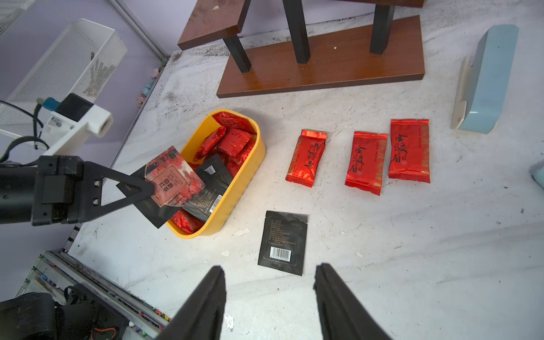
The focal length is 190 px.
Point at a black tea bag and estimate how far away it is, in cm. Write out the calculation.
Pixel: (284, 233)
Edge pixels: (261, 240), (305, 245)
Size in pixels = sqrt((305 - 261)**2 + (245 - 240)**2) = 44 px
True size ~ 7.7 cm
Depth = focal length * true size / size in pixels = 190 * 7.7 / 44 = 33.2 cm
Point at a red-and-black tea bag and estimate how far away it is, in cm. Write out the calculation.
Pixel: (408, 165)
Edge pixels: (409, 119), (409, 180)
Size in pixels = 180 - 119 = 61 px
True size ~ 10.3 cm
Depth = focal length * true size / size in pixels = 190 * 10.3 / 61 = 32.1 cm
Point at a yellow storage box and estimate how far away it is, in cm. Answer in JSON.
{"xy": [208, 125], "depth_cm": 43.7}
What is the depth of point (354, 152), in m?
0.338
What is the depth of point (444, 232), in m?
0.267
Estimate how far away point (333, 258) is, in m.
0.300
